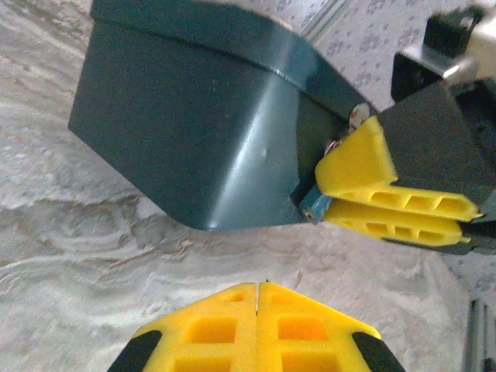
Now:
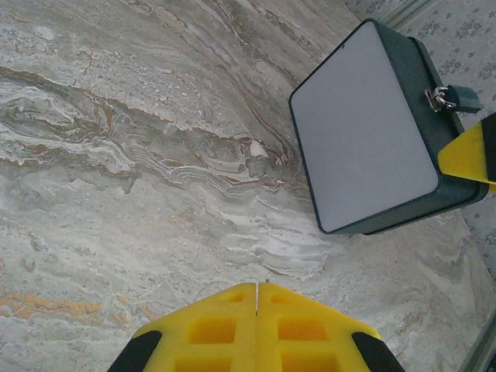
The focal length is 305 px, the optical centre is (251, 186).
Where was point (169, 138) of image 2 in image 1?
out of view
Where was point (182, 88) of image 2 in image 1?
[17, 149]
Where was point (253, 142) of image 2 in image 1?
[142, 199]
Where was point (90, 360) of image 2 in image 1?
out of view
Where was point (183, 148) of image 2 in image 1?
[14, 235]
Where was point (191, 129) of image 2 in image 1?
[33, 203]
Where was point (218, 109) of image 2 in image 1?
[82, 167]
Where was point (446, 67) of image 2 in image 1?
[360, 80]
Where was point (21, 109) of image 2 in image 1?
out of view
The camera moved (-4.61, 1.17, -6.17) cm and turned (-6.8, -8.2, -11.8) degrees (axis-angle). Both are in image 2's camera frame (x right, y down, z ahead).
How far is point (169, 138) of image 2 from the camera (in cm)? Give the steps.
Same point in image 1: out of view, so can't triangulate
Estimated depth ≈ 22.6 cm
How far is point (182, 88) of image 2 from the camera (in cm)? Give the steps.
Same point in image 1: (17, 149)
Lens distortion: small
Without the rotation = (17, 149) rotated by (6.8, 8.2, 11.8) degrees = (89, 76)
Disparity in x = 89 - 182 = -93 px
Pixels from centre = 89 - 251 = -162 px
Depth = (focal length * move right - pixels from centre * move ahead) / disparity = (305 * (-4.61) - (-162) * (-6.17)) / (-93) = (-1406.05 - 999.54) / (-93) = -2405.59 / (-93) = 25.9 cm
